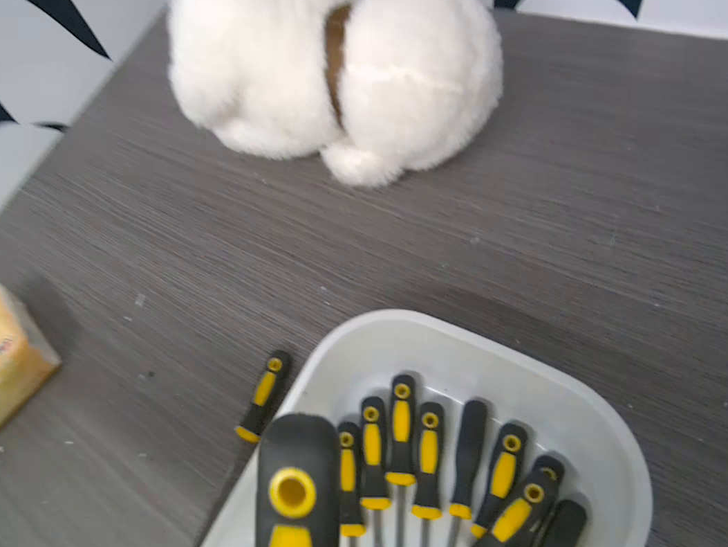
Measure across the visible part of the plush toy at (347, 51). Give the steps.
Real size: about 22.2 cm
Edge pixels: (170, 34), (501, 66)
Apparent size = sqrt((501 - 170)^2 + (66 - 34)^2) = 333 px
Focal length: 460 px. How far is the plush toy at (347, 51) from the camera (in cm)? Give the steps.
Depth = focal length * real size / apparent size = 460 * 22.2 / 333 = 30.7 cm
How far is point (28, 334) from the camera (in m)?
0.384
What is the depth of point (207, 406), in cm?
34.3
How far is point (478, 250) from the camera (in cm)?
32.9
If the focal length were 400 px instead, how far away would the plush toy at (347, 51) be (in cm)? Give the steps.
Depth = focal length * real size / apparent size = 400 * 22.2 / 333 = 26.7 cm
